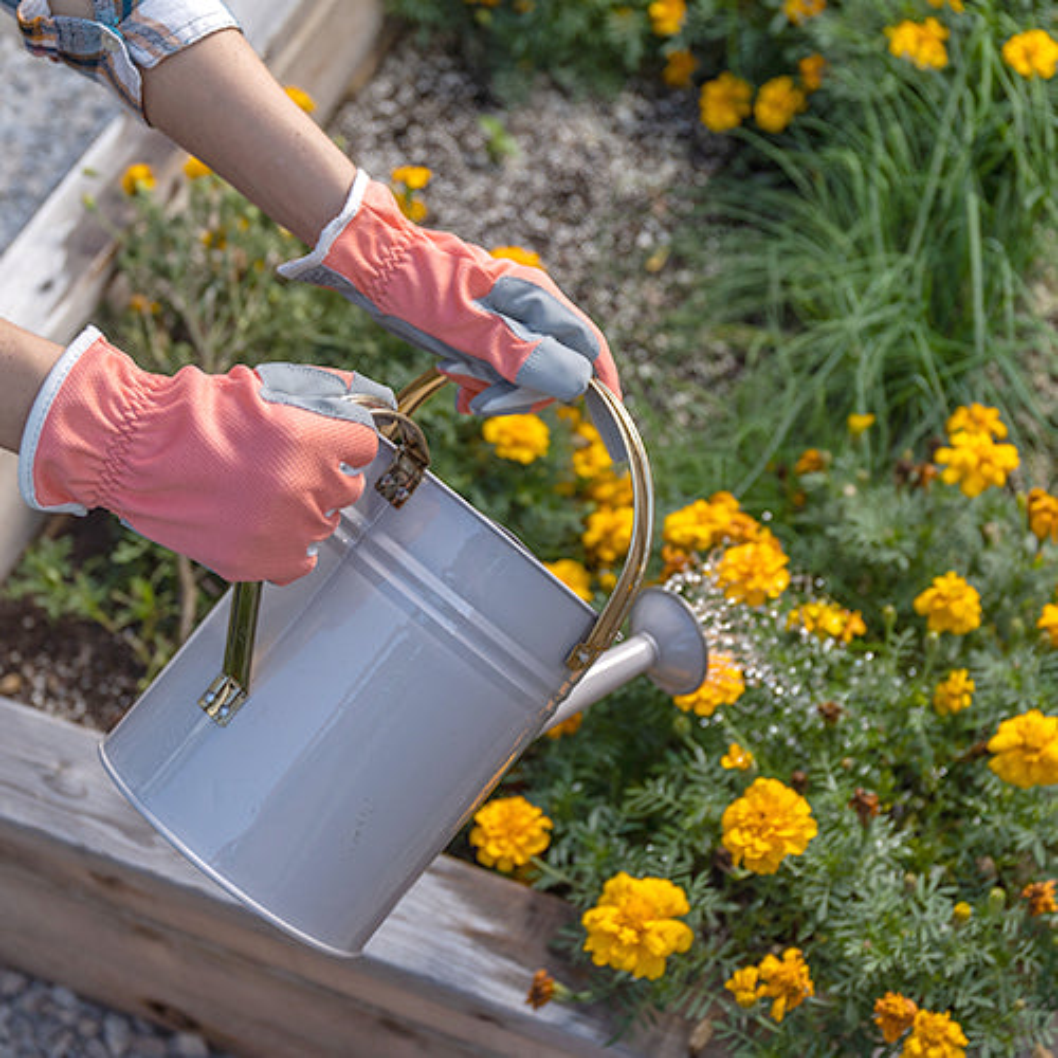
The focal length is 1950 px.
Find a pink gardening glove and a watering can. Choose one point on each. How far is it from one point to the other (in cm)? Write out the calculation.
Pink gardening glove: pixel (202, 455), depth ≈ 92.6 cm
Watering can: pixel (384, 690), depth ≈ 97.2 cm
Gap across the image ≈ 14.2 cm
Depth gap = 97.2 − 92.6 = 4.6 cm
Straight-line distance = √(gap across the image² + depth gap²) = √(14.2² + 4.6²) = 14.9 cm
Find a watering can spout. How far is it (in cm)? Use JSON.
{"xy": [646, 654], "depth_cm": 115.3}
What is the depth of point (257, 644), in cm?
97.7
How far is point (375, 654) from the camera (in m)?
0.969
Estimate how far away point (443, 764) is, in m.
0.988
